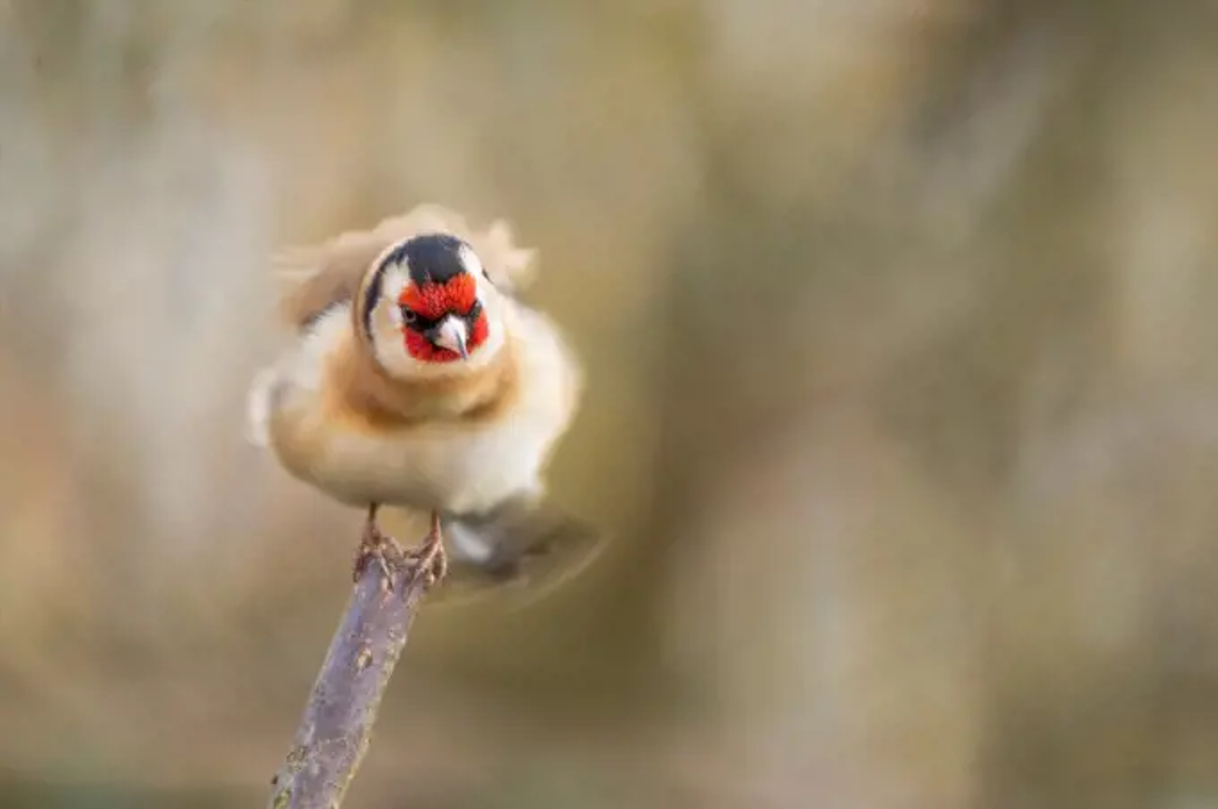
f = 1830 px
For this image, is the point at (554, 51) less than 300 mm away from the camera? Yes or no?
No
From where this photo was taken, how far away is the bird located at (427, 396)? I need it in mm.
The bird located at (427, 396) sits about 319 mm away.
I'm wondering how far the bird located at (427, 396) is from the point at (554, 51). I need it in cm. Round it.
It's about 14 cm.
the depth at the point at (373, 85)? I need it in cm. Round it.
The camera is 43 cm from the point at (373, 85).
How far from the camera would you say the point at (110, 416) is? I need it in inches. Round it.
17 in or so.
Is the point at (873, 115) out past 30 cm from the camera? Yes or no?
Yes
